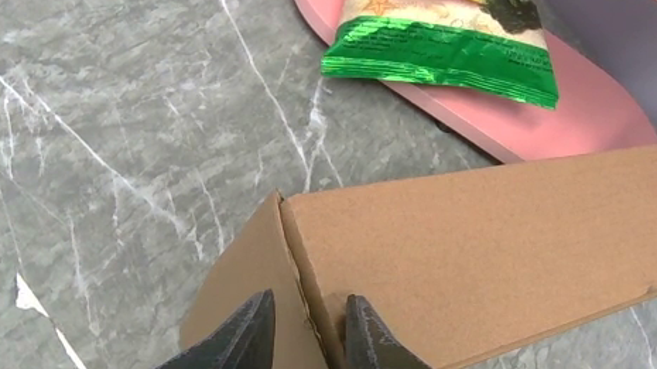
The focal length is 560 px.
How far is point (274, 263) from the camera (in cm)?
16.8
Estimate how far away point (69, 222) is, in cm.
31.8
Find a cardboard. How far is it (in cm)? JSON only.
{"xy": [488, 260], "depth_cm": 17.9}
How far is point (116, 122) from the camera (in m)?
0.356
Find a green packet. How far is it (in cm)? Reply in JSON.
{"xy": [440, 12], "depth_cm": 38.3}
